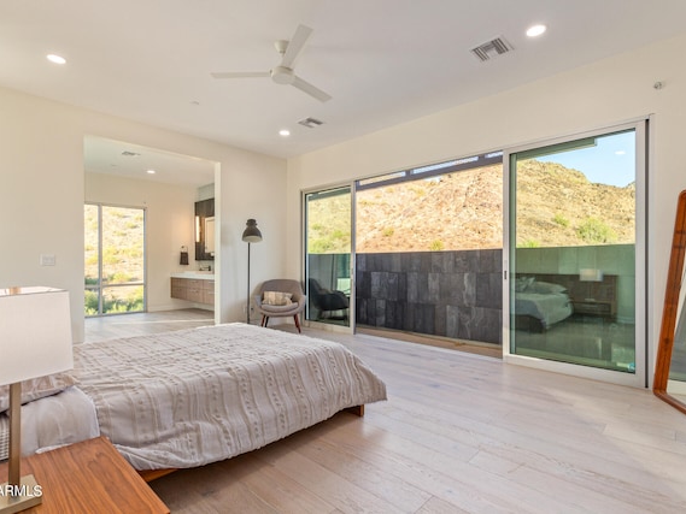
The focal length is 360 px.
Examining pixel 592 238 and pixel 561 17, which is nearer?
pixel 561 17

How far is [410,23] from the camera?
2731mm

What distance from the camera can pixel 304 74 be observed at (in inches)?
137

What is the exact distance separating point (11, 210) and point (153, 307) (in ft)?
13.9

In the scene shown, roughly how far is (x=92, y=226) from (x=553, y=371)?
7830 mm

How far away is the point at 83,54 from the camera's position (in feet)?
10.1

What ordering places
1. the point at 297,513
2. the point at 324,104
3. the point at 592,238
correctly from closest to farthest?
the point at 297,513, the point at 592,238, the point at 324,104

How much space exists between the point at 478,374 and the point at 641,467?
5.30ft

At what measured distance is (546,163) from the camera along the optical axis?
3654 mm

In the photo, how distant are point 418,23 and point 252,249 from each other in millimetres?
4053

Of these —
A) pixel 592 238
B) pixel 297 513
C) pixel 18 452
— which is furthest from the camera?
pixel 592 238

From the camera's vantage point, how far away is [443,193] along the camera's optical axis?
635 cm

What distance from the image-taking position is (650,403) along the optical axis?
8.96 ft

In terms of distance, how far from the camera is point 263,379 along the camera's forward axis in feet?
6.71

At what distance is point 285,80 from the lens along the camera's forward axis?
9.87 feet

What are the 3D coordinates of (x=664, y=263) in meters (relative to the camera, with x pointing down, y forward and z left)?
(0.05, 2.97, -2.64)

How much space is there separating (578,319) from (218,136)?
4.90 meters

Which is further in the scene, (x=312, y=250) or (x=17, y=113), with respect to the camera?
(x=312, y=250)

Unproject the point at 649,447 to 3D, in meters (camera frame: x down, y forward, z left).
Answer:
(1.10, 2.10, -1.78)

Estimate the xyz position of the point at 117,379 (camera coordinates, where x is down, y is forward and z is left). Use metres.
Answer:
(0.59, 1.74, 1.08)

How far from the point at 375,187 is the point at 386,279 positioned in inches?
61.1

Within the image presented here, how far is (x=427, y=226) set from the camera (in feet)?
21.0
